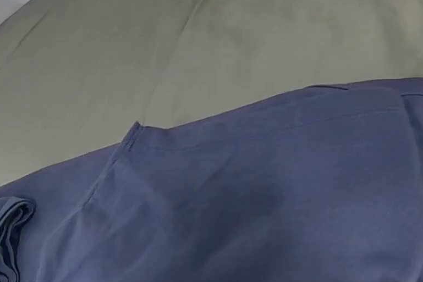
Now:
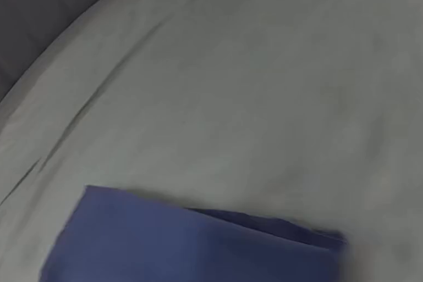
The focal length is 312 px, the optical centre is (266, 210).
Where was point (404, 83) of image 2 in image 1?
[133, 43]
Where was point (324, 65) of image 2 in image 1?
[82, 57]
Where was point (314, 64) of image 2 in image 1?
[76, 59]
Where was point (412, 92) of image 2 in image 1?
[137, 47]
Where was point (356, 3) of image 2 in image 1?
out of view
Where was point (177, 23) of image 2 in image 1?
[7, 66]
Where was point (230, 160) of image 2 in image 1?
[14, 156]
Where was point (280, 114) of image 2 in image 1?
[46, 108]
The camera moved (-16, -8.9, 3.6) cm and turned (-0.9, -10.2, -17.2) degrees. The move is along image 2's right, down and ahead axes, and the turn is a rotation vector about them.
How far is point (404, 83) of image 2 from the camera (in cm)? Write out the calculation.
In image 1: (133, 43)
Lens distortion: too large to triangulate
Estimated depth ≈ 25.9 cm
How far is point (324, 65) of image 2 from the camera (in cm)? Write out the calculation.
In image 1: (82, 57)
Lens distortion: too large to triangulate
Estimated depth ≈ 29.6 cm
